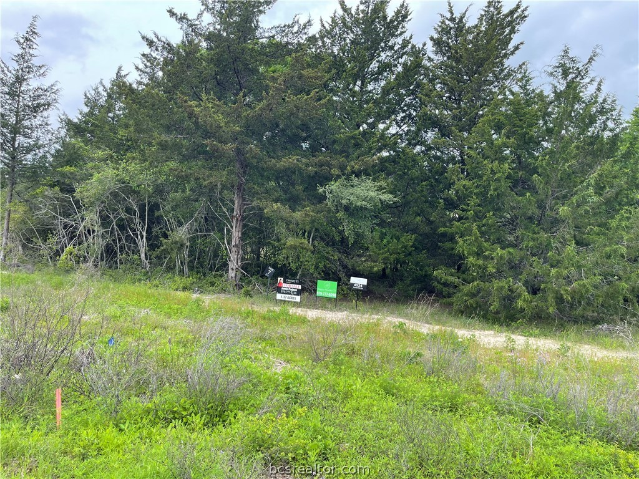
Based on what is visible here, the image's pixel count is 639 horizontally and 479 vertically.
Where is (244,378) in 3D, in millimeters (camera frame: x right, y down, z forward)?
(-942, 1761, 4301)

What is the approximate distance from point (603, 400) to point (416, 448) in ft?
9.54

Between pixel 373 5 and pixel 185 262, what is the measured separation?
51.4 feet

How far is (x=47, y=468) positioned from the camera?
2713 millimetres

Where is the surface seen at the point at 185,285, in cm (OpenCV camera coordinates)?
(-570, 197, 1443)

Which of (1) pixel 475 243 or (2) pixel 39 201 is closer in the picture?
(1) pixel 475 243

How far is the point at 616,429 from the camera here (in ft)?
12.3

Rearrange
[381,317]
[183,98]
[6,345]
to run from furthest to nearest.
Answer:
1. [183,98]
2. [381,317]
3. [6,345]

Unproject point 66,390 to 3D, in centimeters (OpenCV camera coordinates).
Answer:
(-293, 174, 394)

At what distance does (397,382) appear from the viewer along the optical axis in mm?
4836

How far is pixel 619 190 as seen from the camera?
1144 cm

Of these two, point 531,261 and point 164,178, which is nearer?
point 531,261

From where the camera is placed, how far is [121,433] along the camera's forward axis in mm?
3232

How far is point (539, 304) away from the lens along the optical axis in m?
11.4

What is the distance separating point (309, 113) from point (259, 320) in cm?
906

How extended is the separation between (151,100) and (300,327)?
11.2 meters

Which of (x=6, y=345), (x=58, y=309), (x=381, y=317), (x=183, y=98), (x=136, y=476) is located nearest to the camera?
(x=136, y=476)

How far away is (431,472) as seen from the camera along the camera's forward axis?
2.99m

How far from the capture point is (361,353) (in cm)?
631

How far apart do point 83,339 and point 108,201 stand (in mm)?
13909

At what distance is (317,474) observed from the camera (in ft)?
9.83

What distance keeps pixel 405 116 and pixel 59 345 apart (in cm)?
1705

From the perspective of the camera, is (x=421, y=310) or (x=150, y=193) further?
(x=150, y=193)
